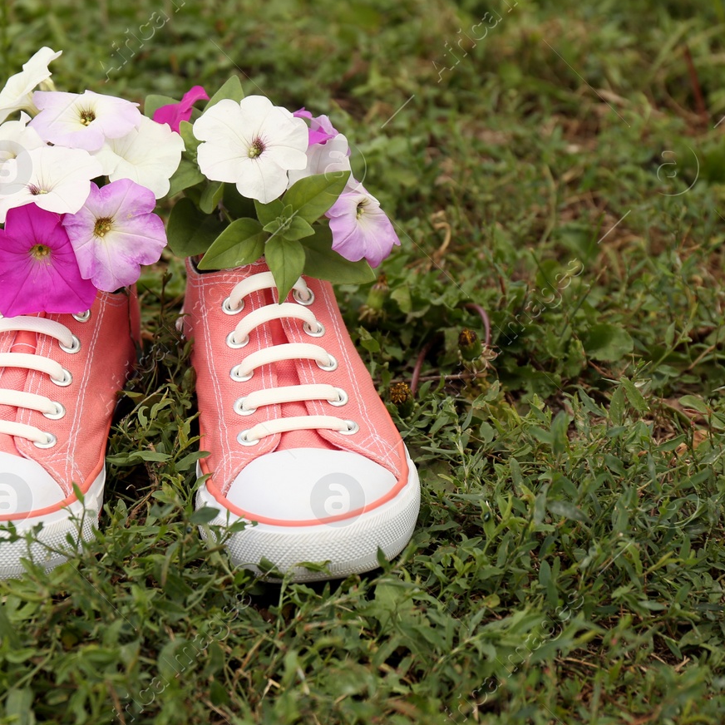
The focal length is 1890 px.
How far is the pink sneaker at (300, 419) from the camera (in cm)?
85.8
